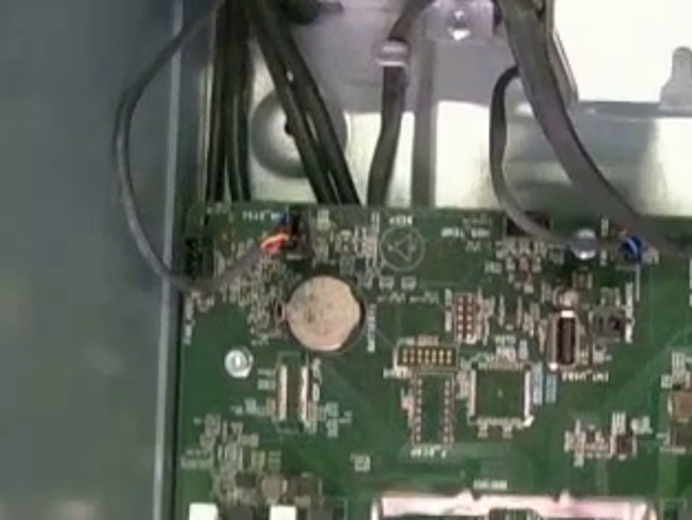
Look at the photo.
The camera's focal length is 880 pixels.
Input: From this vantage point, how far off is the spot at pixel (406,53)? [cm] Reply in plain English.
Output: The distance from the camera to the spot at pixel (406,53) is 26.1 centimetres.
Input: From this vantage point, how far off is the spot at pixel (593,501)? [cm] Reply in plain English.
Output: The distance from the camera to the spot at pixel (593,501) is 23.1 centimetres.
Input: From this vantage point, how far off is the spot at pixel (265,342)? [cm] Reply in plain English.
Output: The distance from the camera to the spot at pixel (265,342) is 24.8 centimetres.
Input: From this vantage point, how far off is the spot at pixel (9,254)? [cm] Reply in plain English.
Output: The distance from the camera to the spot at pixel (9,254) is 17.0 centimetres.
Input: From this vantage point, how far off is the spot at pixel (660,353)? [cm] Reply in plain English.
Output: The distance from the camera to the spot at pixel (660,353) is 23.2 centimetres.
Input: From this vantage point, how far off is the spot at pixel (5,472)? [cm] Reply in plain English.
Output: The distance from the camera to the spot at pixel (5,472) is 16.9 centimetres.
